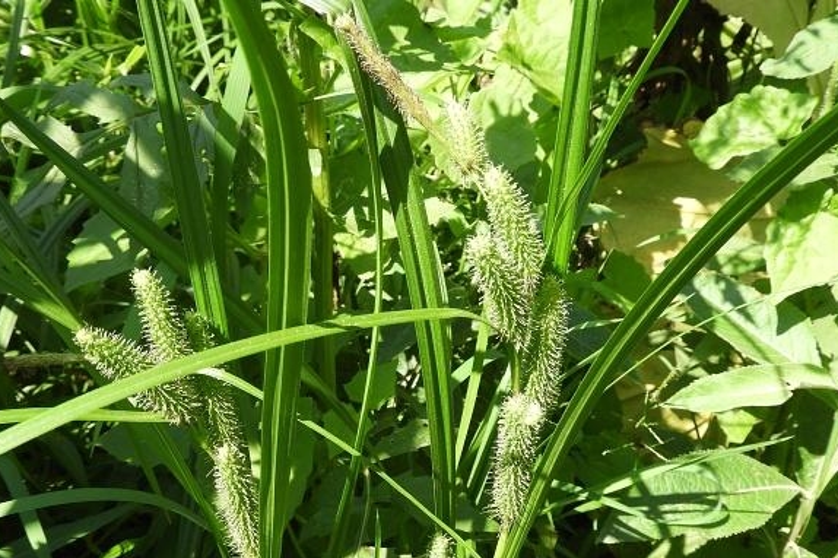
the broad green leaf near x=700, y=498 length estimate (cm): 5.8
the green flower spike near x=514, y=249 width estimate (cm): 1.1
the green flower spike near x=514, y=249 long side (cm): 4.4
the elongated seed head near x=548, y=344 real-world length (cm): 3.5
the elongated seed head near x=548, y=344 to the broad green leaf near x=700, y=498 dist (cm): 12.2
